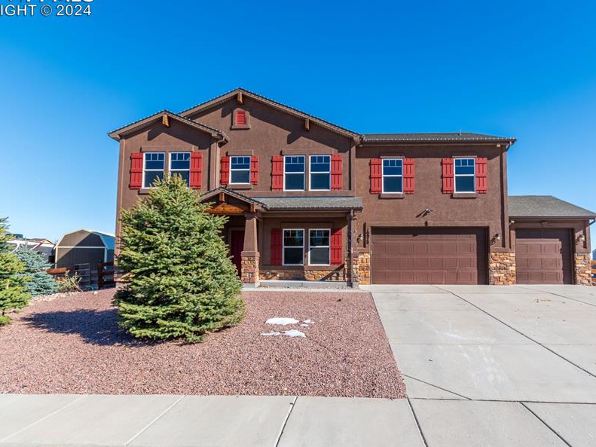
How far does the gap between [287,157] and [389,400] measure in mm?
12650

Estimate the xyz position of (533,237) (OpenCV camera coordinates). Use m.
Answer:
(10.49, 0.59, 14.31)

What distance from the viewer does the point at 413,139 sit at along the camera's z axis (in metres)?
14.5

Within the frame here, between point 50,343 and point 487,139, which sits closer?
point 50,343

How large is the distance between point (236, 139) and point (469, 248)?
1137cm

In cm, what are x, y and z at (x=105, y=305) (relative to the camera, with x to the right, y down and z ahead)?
(-529, 228, 997)

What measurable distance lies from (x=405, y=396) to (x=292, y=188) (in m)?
11.9

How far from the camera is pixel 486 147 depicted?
14386 mm

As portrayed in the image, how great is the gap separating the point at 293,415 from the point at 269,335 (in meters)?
2.88

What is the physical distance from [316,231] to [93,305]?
821cm

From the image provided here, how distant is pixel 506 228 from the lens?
13.9m

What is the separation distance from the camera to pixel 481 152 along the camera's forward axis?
14.4 metres

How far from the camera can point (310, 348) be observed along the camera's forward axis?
224 inches

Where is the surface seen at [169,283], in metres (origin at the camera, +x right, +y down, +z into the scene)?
(-2.18, 1.03, 6.06)

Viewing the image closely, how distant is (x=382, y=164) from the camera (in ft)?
49.3

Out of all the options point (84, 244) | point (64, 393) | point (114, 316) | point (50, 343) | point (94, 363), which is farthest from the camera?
point (84, 244)

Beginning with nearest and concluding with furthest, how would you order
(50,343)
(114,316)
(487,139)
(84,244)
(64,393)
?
(64,393), (50,343), (114,316), (487,139), (84,244)

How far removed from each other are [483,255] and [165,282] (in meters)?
13.1

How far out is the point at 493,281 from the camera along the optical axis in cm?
1372

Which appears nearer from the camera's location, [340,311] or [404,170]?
[340,311]

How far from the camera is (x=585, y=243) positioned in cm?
1381

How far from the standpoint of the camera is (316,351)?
5531mm

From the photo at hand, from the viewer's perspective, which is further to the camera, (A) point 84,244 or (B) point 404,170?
(A) point 84,244
